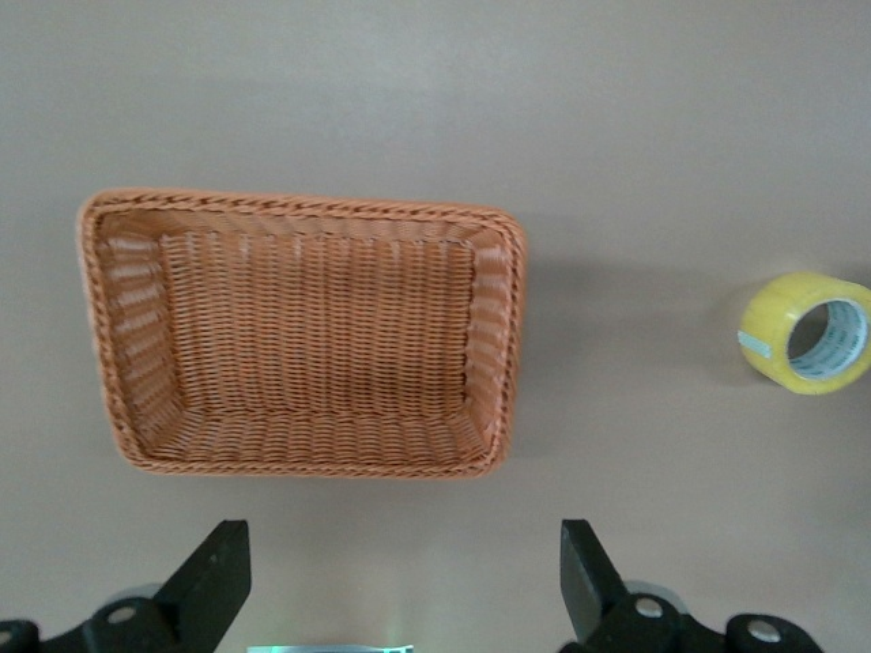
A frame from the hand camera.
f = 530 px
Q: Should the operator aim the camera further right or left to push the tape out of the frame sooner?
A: Left
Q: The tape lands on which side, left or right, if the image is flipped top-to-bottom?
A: Right
